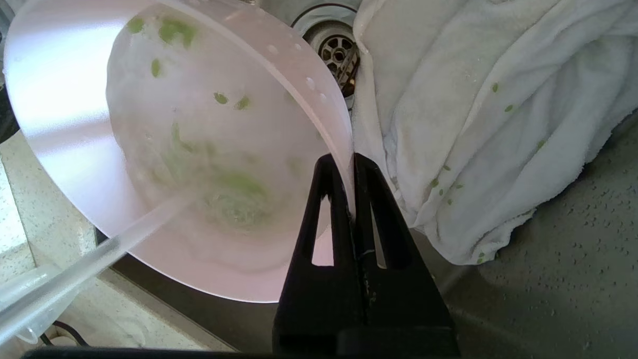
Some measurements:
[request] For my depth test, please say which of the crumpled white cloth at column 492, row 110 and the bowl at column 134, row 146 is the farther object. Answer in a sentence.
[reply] The crumpled white cloth lies farther out.
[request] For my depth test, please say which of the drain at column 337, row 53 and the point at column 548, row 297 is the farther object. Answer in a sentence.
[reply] The drain at column 337, row 53 lies farther out.
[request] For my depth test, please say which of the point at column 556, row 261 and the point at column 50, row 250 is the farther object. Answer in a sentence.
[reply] The point at column 50, row 250 lies farther out.
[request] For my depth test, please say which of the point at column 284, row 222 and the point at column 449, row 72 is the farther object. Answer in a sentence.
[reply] The point at column 449, row 72 lies farther out.
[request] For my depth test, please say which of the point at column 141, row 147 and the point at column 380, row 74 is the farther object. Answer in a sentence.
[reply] The point at column 380, row 74 lies farther out.
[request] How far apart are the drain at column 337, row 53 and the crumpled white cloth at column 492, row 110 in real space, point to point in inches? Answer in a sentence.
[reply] I get 7.0 inches.
